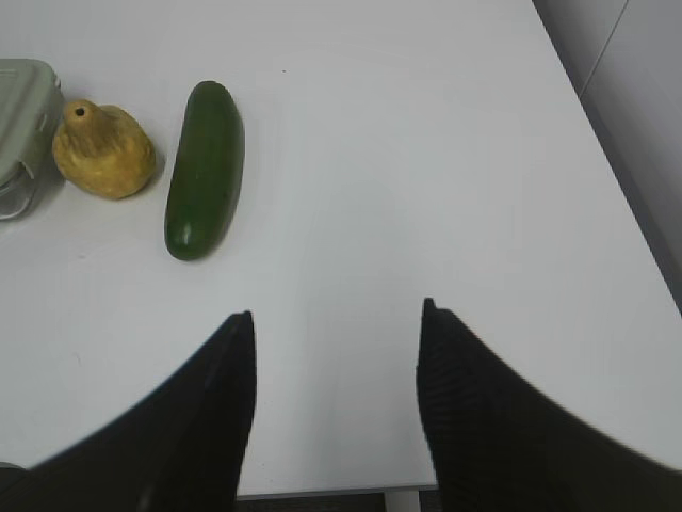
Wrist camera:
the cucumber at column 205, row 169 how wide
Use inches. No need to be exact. About 2 in.
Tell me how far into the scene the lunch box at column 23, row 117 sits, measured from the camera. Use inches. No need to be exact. About 15 in.
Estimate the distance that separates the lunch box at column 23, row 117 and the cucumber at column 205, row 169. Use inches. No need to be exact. About 5 in.
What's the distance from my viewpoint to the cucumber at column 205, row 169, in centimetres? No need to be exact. About 40 cm.
